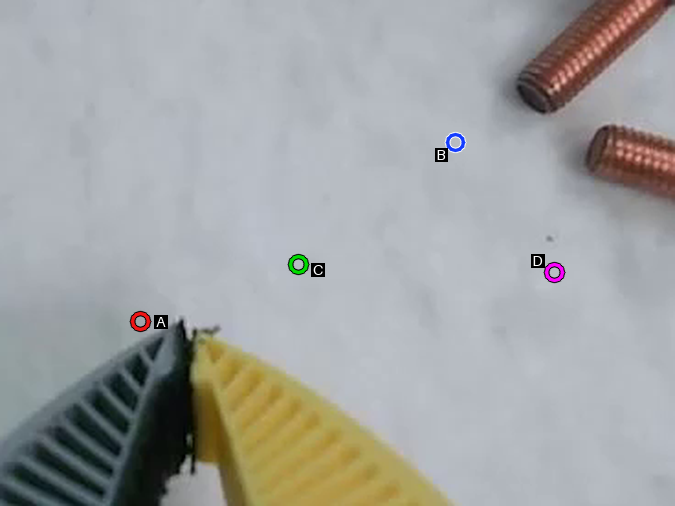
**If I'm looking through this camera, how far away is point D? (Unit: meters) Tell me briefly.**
It's about 0.159 m away.

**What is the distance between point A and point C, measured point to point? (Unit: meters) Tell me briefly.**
About 0.033 m apart.

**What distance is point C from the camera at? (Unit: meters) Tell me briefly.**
The depth is 0.160 m.

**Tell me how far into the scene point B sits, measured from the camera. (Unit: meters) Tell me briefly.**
I'd estimate 0.163 m.

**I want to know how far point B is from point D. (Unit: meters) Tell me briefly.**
~0.030 m

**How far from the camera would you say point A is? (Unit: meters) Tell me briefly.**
About 0.160 m from the camera.

